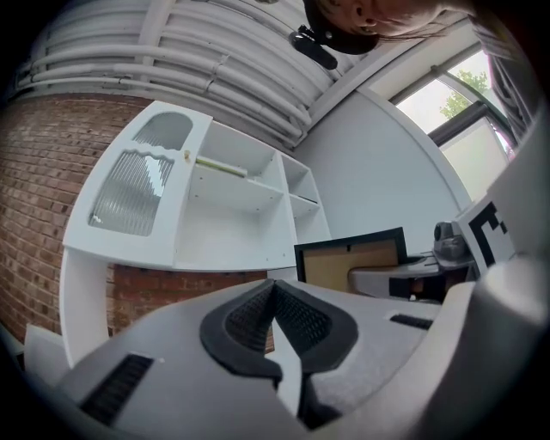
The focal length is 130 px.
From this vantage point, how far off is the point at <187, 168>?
30.8 cm
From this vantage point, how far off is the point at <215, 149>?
63.0 cm
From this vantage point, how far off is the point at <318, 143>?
135.0 cm
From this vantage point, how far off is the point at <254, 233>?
66.5 cm
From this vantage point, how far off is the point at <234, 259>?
54.9 cm
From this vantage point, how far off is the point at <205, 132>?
38.6 cm
